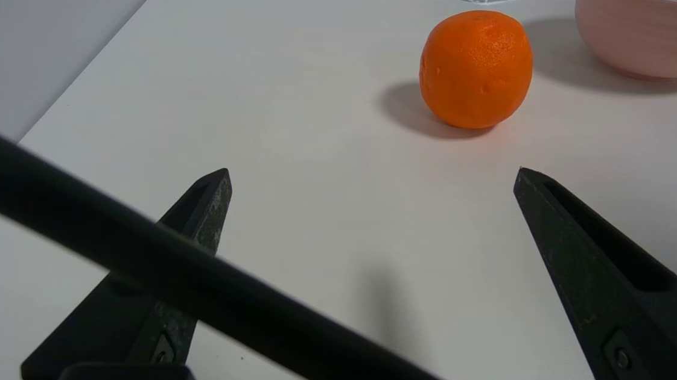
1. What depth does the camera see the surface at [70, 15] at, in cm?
37.5 cm
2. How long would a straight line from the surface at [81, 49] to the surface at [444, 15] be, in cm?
38.0 cm
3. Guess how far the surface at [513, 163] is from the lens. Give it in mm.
250 mm
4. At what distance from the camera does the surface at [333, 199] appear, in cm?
23.7 cm
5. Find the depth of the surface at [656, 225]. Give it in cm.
20.9 cm
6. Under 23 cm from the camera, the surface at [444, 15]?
no
